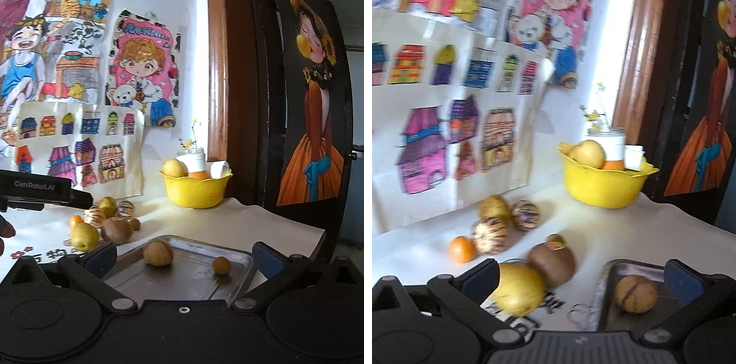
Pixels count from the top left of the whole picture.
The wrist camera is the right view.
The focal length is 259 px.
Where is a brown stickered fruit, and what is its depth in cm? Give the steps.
Location: (552, 263)
Edges: (540, 243), (567, 282)
Span in the image = sqrt((567 - 540)**2 + (282 - 243)**2) = 47 px
True span ~ 5.6 cm
Distance from the camera = focal length * true span / span in the image = 259 * 5.6 / 47 = 30.9 cm
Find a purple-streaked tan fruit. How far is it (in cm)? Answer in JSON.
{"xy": [635, 293], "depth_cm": 26.9}
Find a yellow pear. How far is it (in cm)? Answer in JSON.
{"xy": [518, 290], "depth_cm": 23.1}
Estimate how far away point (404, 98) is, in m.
0.230
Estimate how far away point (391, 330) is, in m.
0.050
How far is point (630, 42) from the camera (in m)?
0.541
